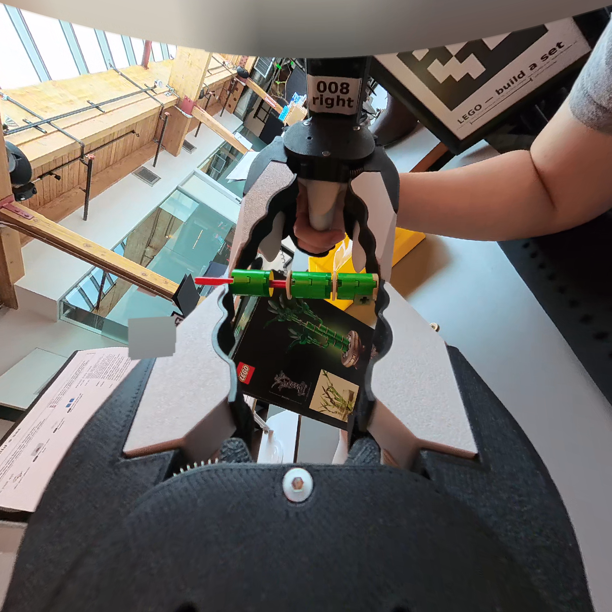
As far as I can tell, the surface at column 7, row 365 is one hundred twenty-nine inches from the camera.
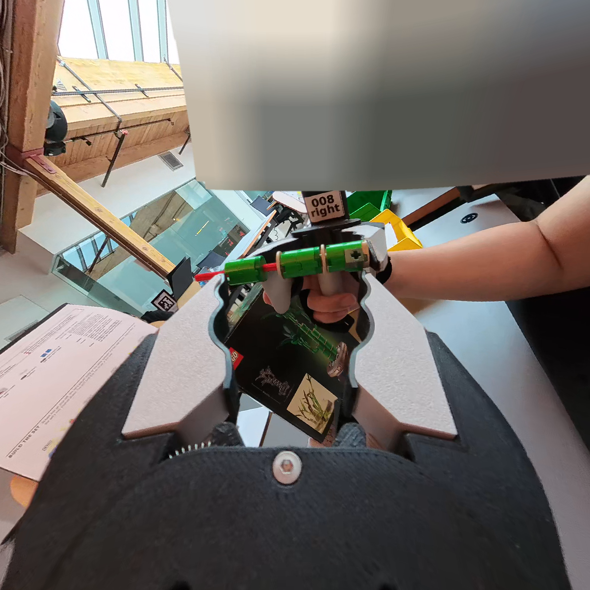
As far as I can tell, the surface at column 64, row 124 is one hundred two inches from the camera.
